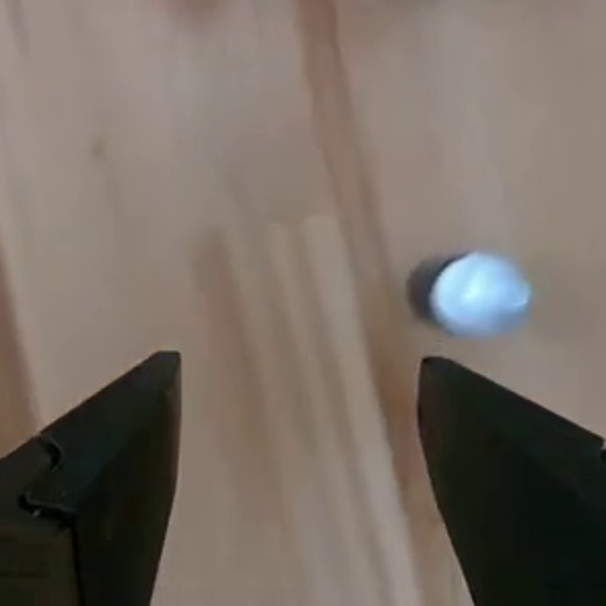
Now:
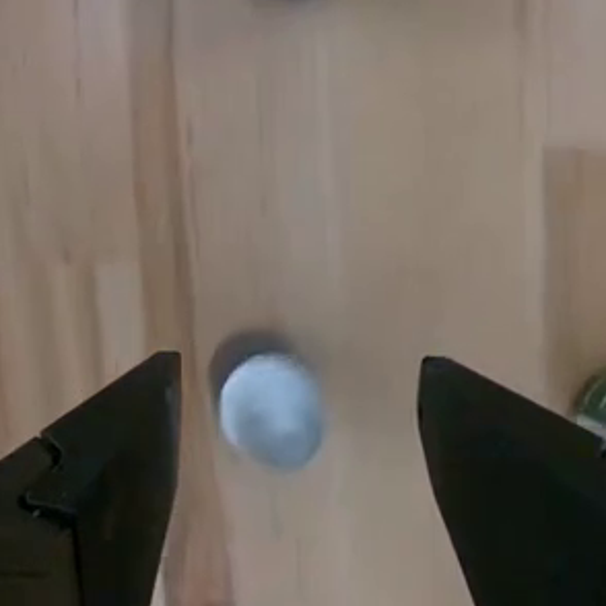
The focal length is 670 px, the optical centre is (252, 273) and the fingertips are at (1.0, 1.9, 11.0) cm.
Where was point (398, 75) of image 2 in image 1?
[523, 30]
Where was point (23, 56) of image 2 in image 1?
[224, 69]
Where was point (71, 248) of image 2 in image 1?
[282, 211]
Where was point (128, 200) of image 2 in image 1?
[321, 167]
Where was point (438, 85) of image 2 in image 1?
[557, 34]
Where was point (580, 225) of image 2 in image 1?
out of view
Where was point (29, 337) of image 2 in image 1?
[258, 283]
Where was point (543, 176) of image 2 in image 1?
out of view
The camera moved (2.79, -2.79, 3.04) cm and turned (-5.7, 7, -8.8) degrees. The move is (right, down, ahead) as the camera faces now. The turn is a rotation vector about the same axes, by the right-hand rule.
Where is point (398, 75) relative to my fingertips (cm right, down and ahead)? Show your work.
In image 1: (523, 30)
Lens distortion: small
Without the rotation = (523, 30) rotated by (5.7, -7, 8.8) degrees = (479, 3)
Disparity in x = 479 - 398 = 81 px
Pixels from centre = 479 - 252 = 227 px
Depth = (focal length * move right - pixels from centre * move ahead) / disparity = (670 * 2.79 - 227 * 3.04) / 81 = (1869.3 - 690.08) / 81 = 1179.22 / 81 = 14.6 cm
Right of the camera = (x - centre x) * depth / focal length = (398 - 252) * 14.6 / 670 = 3.2 cm
Down from the camera = (y - centre y) * depth / focal length = (75 - 273) * 14.6 / 670 = -4.3 cm
Offset = (right, down, depth) - fingertips = (3.2, -4.3, 14.6) - (1.0, 1.9, 11.0) = (2.2, -6.2, 3.6) cm
Would closing now pinch that exact spot? no
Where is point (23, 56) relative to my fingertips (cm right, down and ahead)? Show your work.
In image 1: (224, 69)
Lens distortion: small
Without the rotation = (224, 69) rotated by (5.7, -7, 8.8) degrees = (177, -17)
Disparity in x = 177 - 23 = 154 px
Pixels from centre = 177 - 252 = -75 px
Depth = (focal length * move right - pixels from centre * move ahead) / disparity = (670 * 2.79 - (-75) * 3.04) / 154 = (1869.3 - (-228)) / 154 = 2097.3 / 154 = 13.6 cm
Right of the camera = (x - centre x) * depth / focal length = (23 - 252) * 13.6 / 670 = -4.6 cm
Down from the camera = (y - centre y) * depth / focal length = (56 - 273) * 13.6 / 670 = -4.4 cm
Offset = (right, down, depth) - fingertips = (-4.6, -4.4, 13.6) - (1.0, 1.9, 11.0) = (-5.6, -6.3, 2.6) cm
Would closing now pinch that exact spot? no
